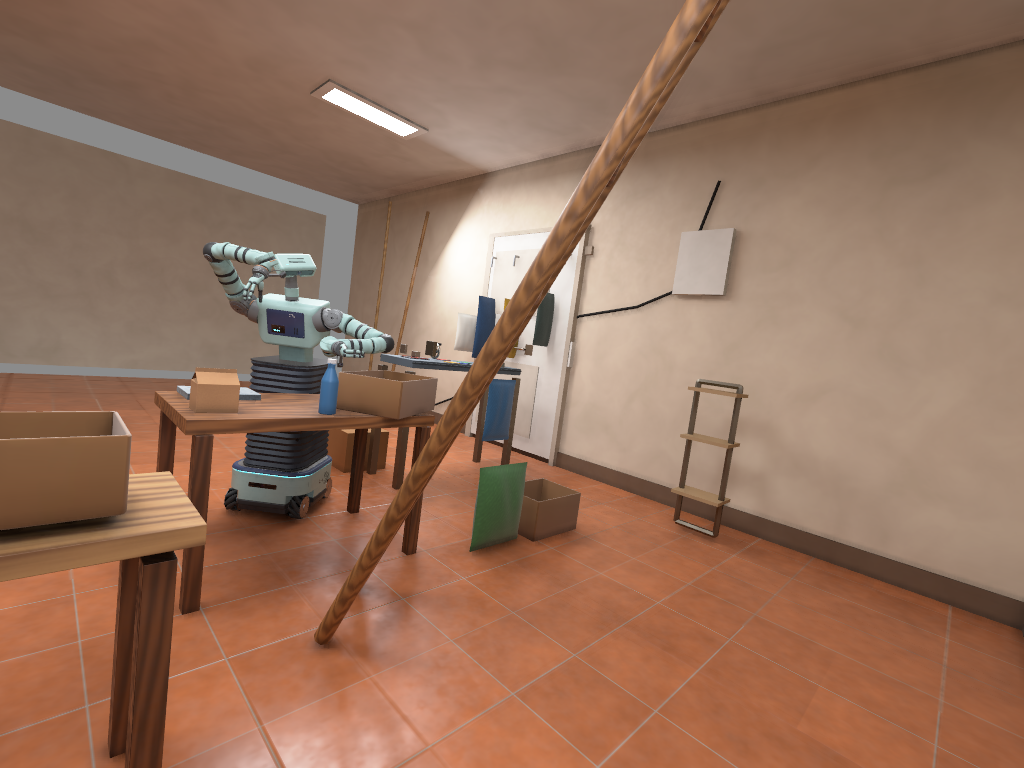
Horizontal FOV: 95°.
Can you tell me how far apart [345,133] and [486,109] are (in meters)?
1.635

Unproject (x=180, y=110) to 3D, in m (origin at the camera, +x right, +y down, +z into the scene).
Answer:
(-3.153, -2.601, 4.448)

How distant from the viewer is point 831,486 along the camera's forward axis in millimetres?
2768

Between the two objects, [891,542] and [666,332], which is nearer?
[891,542]

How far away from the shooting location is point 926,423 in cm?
248.4

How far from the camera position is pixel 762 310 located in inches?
120.67

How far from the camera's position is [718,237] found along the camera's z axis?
3.231m

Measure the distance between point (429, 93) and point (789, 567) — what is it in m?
3.986

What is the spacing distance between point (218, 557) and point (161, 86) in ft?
13.979

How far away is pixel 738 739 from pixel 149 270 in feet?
26.934

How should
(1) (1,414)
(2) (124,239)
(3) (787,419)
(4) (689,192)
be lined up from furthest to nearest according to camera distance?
(2) (124,239) > (4) (689,192) > (3) (787,419) > (1) (1,414)

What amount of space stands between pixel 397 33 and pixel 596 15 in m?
1.226

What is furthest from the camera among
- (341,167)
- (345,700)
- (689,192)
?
(341,167)

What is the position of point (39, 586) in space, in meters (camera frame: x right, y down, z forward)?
(-1.602, 0.687, 1.586)

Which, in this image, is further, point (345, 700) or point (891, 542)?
point (891, 542)

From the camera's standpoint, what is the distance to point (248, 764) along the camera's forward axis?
105.9 centimetres

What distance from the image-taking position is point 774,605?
2.135 metres

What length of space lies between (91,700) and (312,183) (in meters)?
6.370

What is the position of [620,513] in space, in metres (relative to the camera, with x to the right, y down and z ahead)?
(0.728, 0.869, 3.137)

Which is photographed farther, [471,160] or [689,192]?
[471,160]

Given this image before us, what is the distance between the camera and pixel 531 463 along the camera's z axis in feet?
13.734

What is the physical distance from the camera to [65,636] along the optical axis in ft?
4.508

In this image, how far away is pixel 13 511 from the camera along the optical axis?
2.315ft
